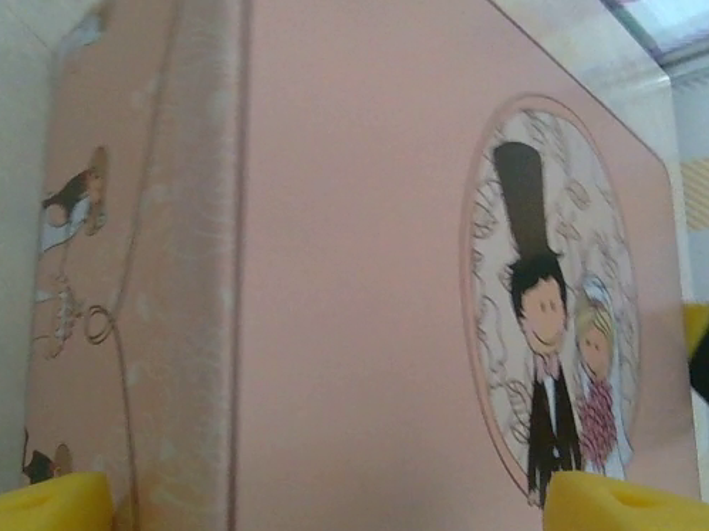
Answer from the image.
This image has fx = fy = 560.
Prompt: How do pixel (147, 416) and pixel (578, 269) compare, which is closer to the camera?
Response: pixel (147, 416)

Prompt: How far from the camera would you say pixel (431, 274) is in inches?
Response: approximately 4.5 in

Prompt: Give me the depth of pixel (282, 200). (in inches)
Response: approximately 3.4 in

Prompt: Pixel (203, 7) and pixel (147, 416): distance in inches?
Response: approximately 2.6 in

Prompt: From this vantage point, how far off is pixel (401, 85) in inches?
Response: approximately 4.5 in

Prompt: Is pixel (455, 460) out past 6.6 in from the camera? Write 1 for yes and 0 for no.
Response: 0

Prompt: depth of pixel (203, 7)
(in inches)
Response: approximately 3.6 in

